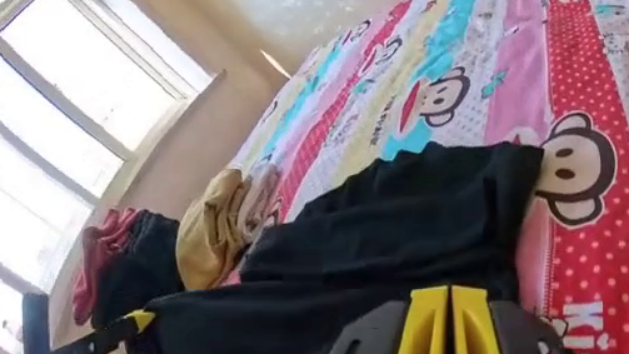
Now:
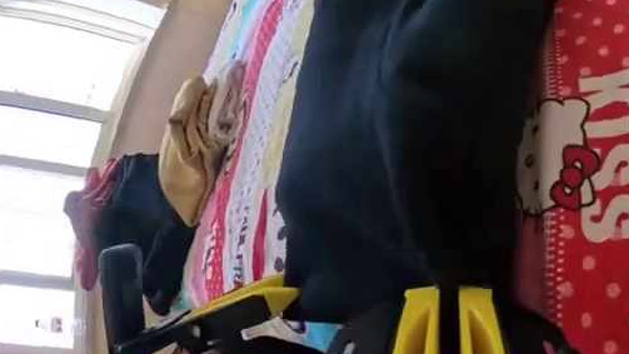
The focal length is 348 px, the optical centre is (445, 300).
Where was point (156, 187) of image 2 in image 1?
[170, 254]
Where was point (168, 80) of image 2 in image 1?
[194, 148]
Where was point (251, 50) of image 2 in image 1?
[289, 162]
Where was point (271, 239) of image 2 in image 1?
hidden
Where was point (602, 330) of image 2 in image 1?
out of view
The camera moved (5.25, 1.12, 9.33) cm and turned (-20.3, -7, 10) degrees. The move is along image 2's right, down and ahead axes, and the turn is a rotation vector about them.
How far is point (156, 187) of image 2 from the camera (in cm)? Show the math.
In image 1: (170, 254)
Lens distortion: too large to triangulate
Depth by eye ≈ 63.9 cm
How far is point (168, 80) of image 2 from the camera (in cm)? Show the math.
In image 1: (194, 148)
Lens distortion: too large to triangulate
Depth by eye ≈ 108.3 cm
